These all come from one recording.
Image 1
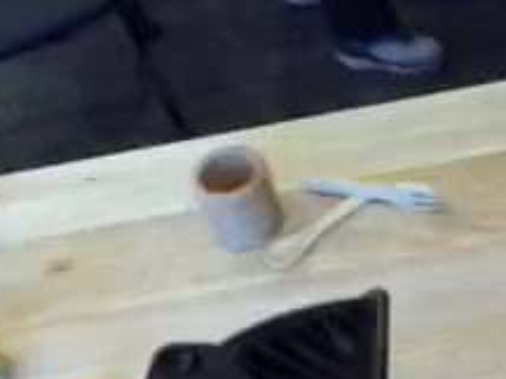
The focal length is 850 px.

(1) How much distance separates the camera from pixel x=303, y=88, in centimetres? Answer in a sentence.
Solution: Pixel x=303, y=88 sits 203 cm from the camera.
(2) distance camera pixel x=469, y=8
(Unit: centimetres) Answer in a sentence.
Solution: The camera is separated from pixel x=469, y=8 by 209 cm.
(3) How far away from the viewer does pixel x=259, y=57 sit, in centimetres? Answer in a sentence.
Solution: The camera sees pixel x=259, y=57 at a depth of 215 cm.
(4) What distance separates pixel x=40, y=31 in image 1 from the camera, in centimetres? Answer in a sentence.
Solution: The estimated depth of pixel x=40, y=31 in image 1 from the camera is 170 cm.
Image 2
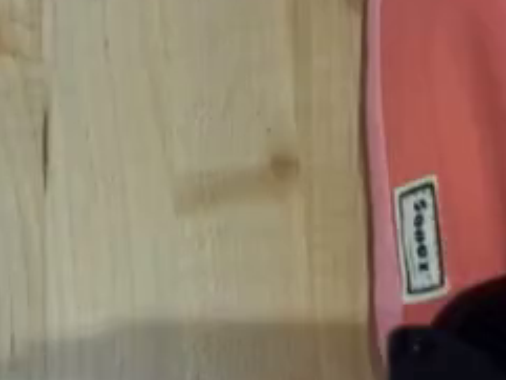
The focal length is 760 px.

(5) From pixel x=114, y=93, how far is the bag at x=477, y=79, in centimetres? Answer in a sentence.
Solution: distance from pixel x=114, y=93 to the bag at x=477, y=79 is roughly 14 cm
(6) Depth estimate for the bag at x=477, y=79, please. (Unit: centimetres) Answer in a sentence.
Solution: The distance between the lens and the bag at x=477, y=79 is 20 cm.
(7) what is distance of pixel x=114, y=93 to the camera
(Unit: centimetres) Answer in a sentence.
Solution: The range from the camera to pixel x=114, y=93 is 30 cm.
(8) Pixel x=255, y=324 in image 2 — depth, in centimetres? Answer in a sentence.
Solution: Relative to the camera, pixel x=255, y=324 in image 2 sits at a depth of 27 cm.
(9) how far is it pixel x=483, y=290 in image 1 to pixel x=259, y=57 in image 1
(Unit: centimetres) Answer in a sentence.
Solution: The distance separating pixel x=483, y=290 in image 1 and pixel x=259, y=57 in image 1 is roughly 165 cm.
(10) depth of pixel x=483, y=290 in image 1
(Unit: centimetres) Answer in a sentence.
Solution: The distance from the camera to pixel x=483, y=290 in image 1 is 55 cm.
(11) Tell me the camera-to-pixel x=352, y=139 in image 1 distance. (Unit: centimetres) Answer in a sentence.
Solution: The camera sees pixel x=352, y=139 in image 1 at a depth of 67 cm.
